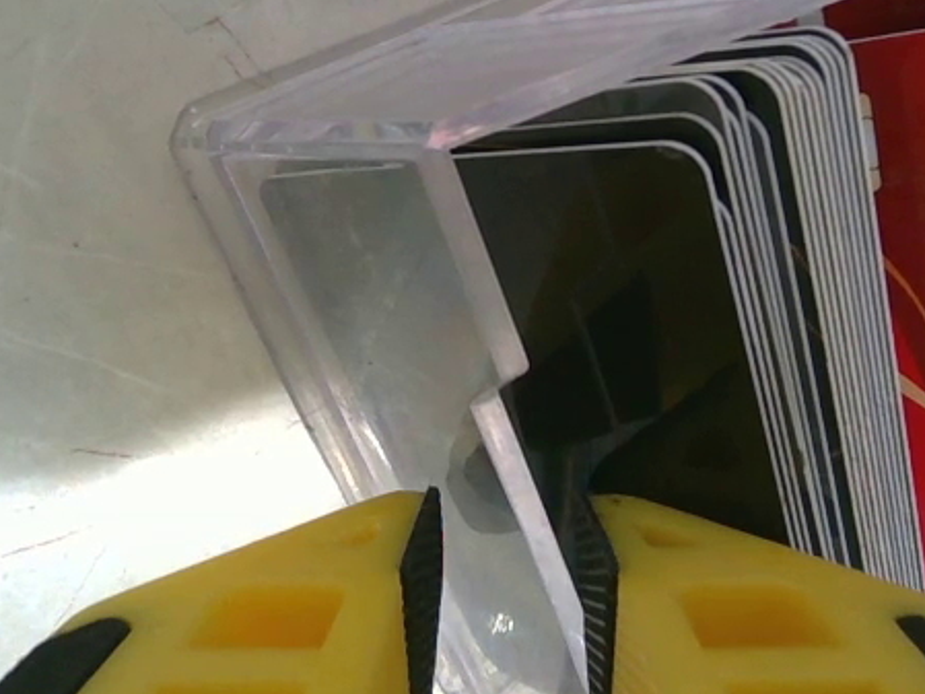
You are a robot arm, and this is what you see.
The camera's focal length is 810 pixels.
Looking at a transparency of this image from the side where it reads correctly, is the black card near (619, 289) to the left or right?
Right

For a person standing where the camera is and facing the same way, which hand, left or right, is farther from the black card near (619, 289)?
Left

